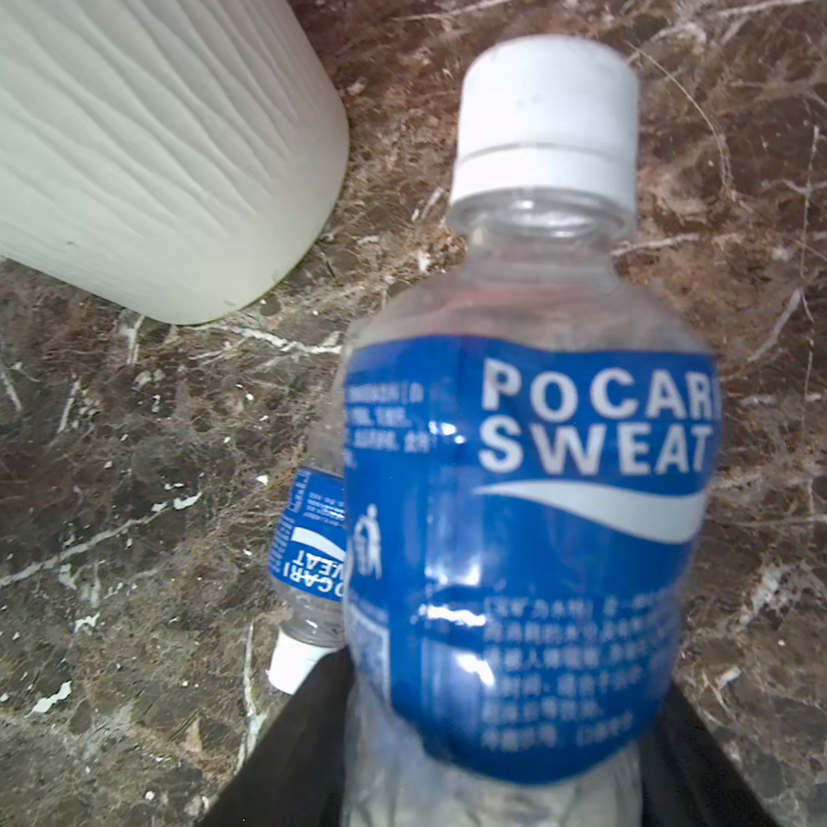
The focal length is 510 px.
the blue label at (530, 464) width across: 4.4 centimetres
